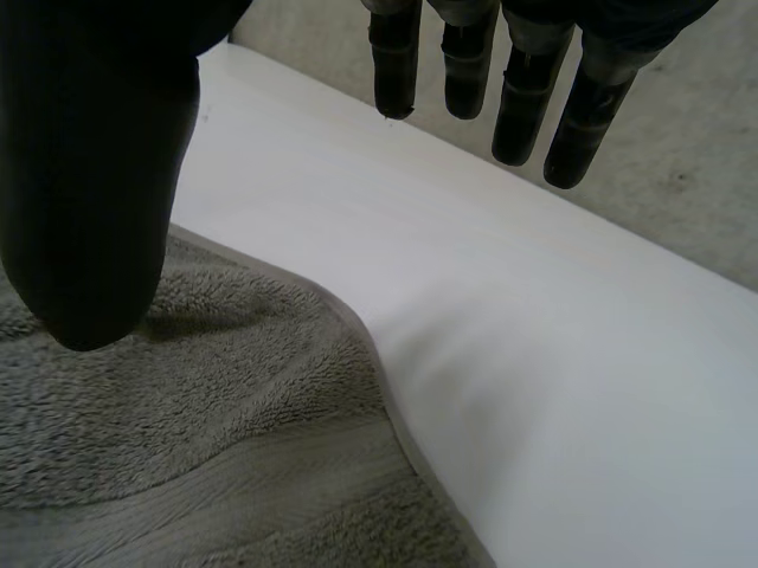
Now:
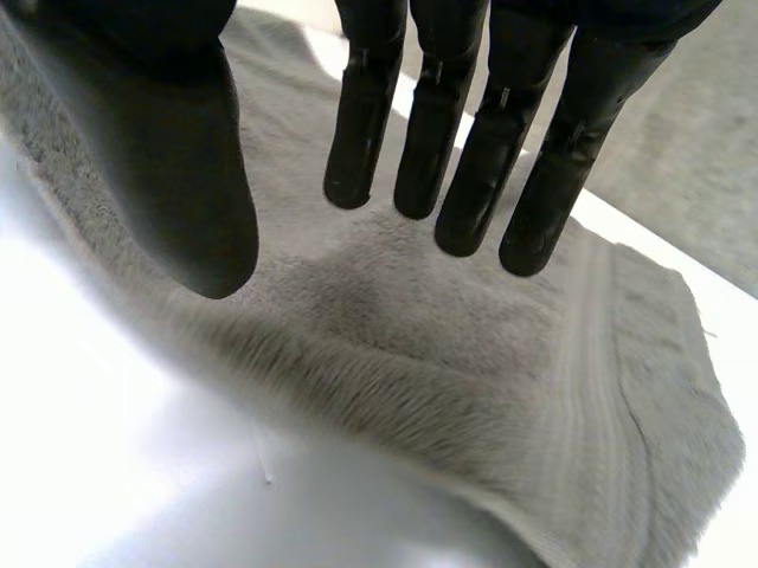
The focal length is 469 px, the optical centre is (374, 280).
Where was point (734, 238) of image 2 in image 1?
[635, 191]
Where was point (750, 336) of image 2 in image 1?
[652, 294]
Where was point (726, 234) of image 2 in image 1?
[627, 188]
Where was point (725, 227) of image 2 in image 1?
[625, 181]
